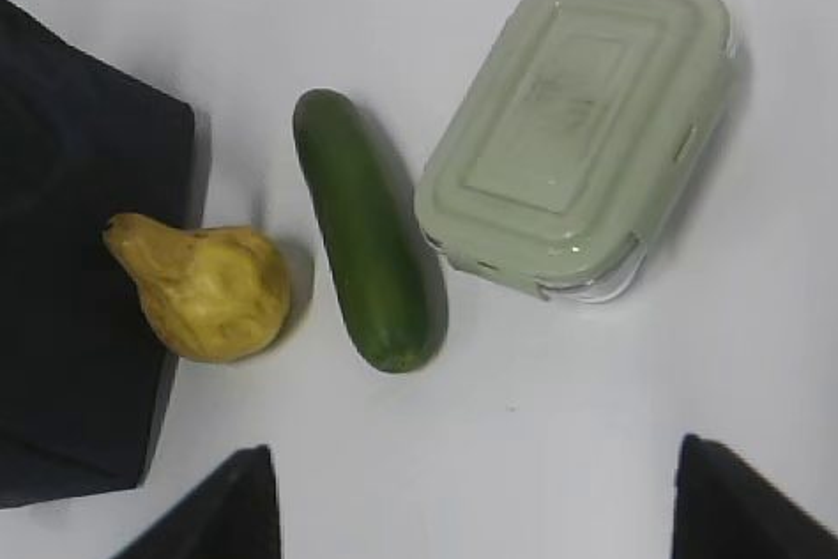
What lateral offset do the fingertips have to make up to be aligned with the pear? Round it.
=> 0.11 m to the left
Moving forward 0.1 m along where it's aimed, does the hand stay short of the pear?
=> Yep
